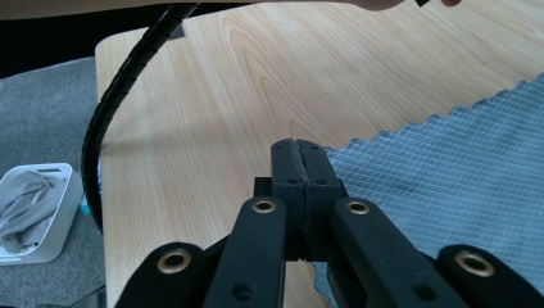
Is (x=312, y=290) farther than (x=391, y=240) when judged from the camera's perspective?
Yes

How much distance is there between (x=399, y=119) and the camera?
21.5 centimetres

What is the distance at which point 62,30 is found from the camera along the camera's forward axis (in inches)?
44.56

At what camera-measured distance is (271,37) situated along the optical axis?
28.9 centimetres

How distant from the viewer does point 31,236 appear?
0.770 metres

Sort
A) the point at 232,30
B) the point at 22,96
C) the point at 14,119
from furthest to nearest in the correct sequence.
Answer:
the point at 22,96 → the point at 14,119 → the point at 232,30

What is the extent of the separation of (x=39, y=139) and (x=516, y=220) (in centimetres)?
131.0

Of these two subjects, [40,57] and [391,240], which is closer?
[391,240]

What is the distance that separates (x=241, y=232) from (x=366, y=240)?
0.090 feet

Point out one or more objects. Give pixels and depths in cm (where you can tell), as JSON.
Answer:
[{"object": "white box", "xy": [39, 212], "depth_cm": 80.1}, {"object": "cloth", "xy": [462, 179], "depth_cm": 17.3}, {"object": "grey floor", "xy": [39, 109], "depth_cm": 110.3}, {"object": "black ribbed cable", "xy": [118, 90]}]

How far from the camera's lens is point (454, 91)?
234mm

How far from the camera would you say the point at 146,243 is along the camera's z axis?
0.160m

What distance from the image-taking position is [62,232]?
0.805m

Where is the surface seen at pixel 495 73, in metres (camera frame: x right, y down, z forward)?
(0.201, -0.072, 0.247)

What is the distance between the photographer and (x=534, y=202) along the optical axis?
0.168 m

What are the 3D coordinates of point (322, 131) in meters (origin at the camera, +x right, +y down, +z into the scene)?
(0.038, -0.017, 0.209)

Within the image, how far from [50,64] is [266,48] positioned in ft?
4.506

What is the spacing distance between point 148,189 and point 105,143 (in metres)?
0.059
